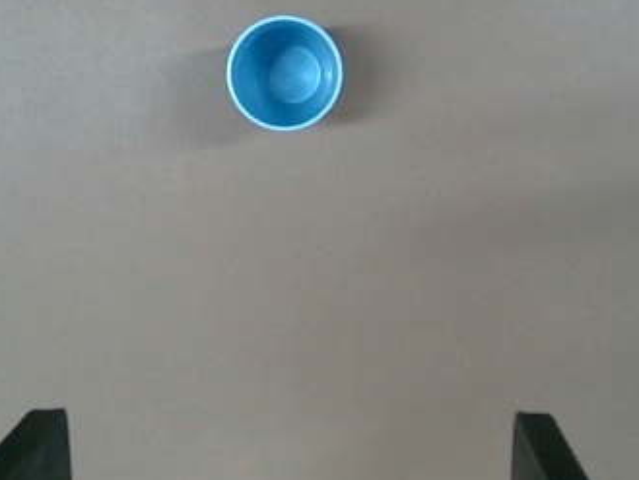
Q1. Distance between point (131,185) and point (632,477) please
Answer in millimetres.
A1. 500 mm

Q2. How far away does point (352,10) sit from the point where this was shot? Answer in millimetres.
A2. 588 mm

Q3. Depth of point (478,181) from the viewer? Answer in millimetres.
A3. 617 mm

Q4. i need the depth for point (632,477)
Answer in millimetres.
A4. 671 mm

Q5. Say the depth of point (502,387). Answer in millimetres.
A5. 654 mm

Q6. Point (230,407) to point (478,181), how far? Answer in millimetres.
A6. 283 mm

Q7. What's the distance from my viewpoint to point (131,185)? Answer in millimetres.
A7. 617 mm

